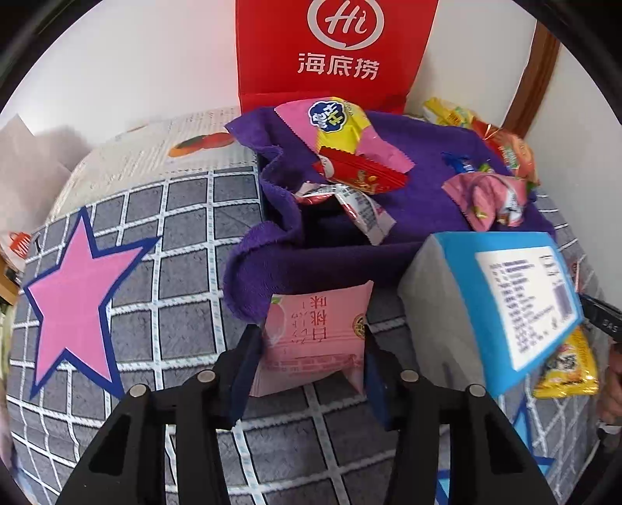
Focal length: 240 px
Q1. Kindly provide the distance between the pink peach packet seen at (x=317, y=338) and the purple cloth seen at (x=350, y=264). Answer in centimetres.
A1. 4.1 cm or so.

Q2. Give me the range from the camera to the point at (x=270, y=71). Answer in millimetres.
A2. The depth is 194 mm.

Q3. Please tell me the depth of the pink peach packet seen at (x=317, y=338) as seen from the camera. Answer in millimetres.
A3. 105 mm or so.

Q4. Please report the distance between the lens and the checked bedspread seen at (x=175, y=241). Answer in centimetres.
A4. About 15.6 cm.

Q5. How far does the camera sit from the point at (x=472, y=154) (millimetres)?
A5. 257 mm from the camera.

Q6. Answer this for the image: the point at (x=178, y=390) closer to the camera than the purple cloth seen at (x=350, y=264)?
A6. Yes.

